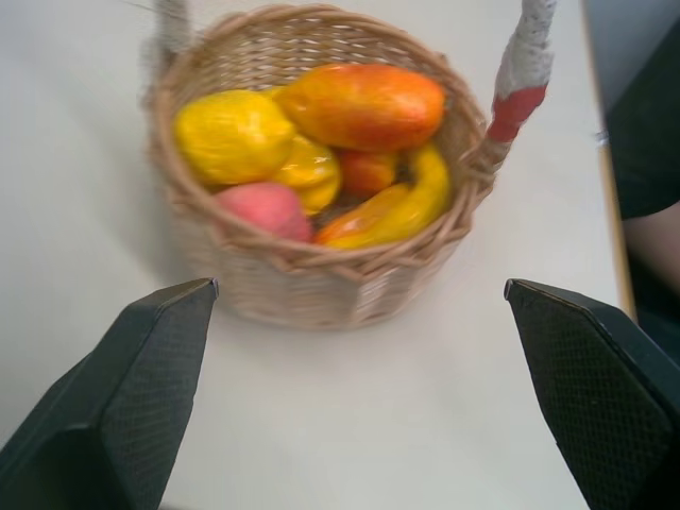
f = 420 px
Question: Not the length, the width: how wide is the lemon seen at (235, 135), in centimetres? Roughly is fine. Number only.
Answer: 7

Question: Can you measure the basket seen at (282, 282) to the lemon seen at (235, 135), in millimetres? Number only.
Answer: 83

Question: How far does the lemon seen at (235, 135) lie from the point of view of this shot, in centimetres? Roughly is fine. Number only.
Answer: 22

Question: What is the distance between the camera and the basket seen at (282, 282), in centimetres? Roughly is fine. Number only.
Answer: 21

